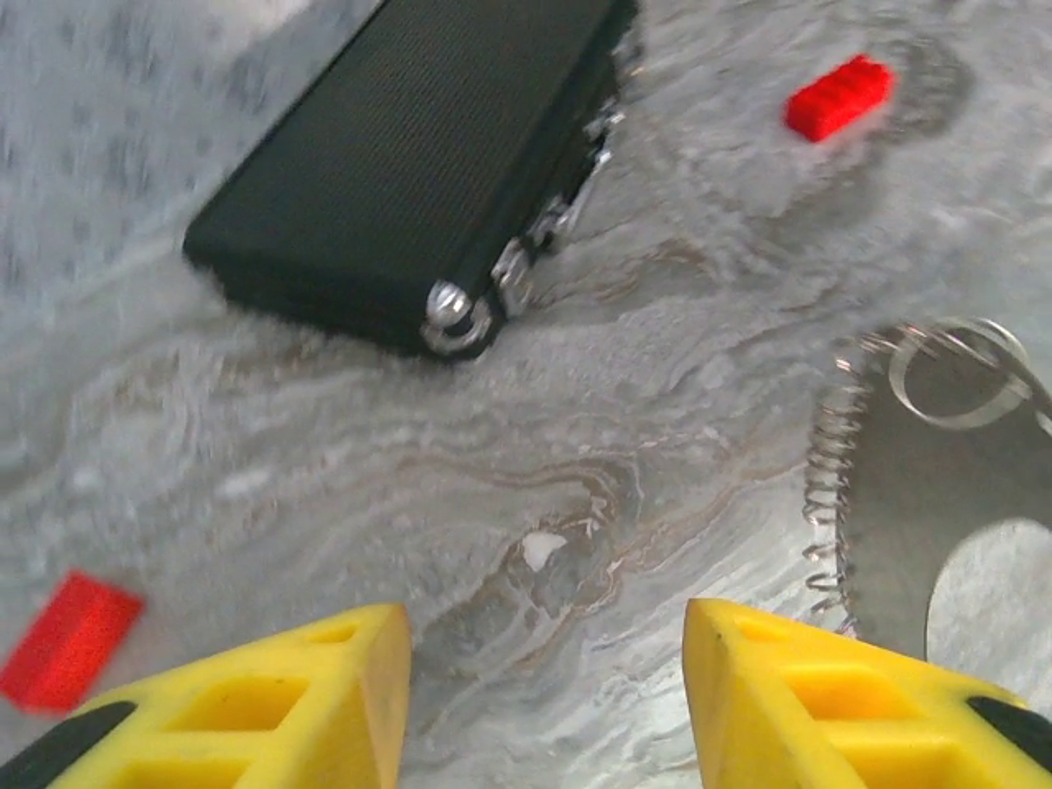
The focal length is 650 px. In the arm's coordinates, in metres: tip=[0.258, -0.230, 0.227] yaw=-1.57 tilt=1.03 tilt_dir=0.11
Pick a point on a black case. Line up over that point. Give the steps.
Black case: at (413, 183)
Spot straight below the gripper: (628, 751)
Offset right in the image ≈ -0.098 m
Offset up in the image ≈ 0.282 m
Image right, in the arm's axes = (cos(yaw), sin(yaw)) = (cos(-1.57), sin(-1.57)) = (0.001, -1.000)
Image up, in the arm's axes = (-sin(yaw), cos(yaw)) = (1.000, 0.001)
Move = offset right × image right + offset up × image up = -0.098 × (0.001, -1.000) + 0.282 × (1.000, 0.001) = (0.282, 0.098) m
New position = tip + move = (0.258, -0.230) + (0.282, 0.098) = (0.540, -0.132) m
Length of the move = √(0.282² + 0.098²) = 0.299 m
Lined up already (within 0.02 m)? 0.299 ≥ 0.02, so no
